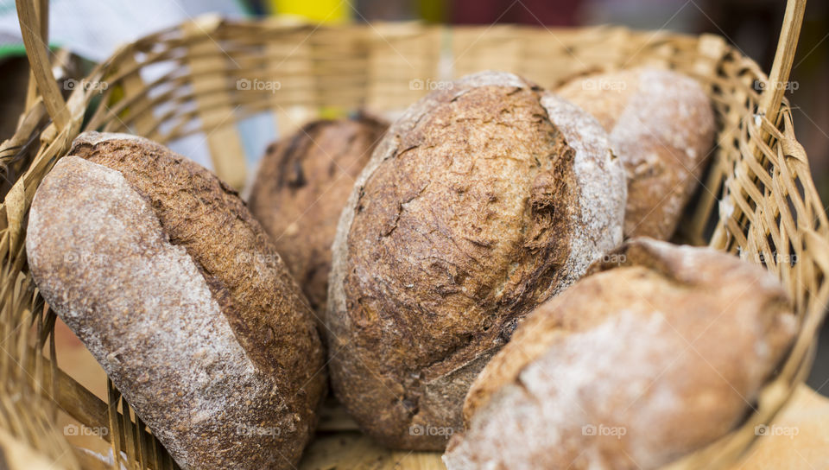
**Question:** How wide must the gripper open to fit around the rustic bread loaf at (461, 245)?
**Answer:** 0.123 m

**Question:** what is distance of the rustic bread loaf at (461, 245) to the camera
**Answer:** 0.364 m

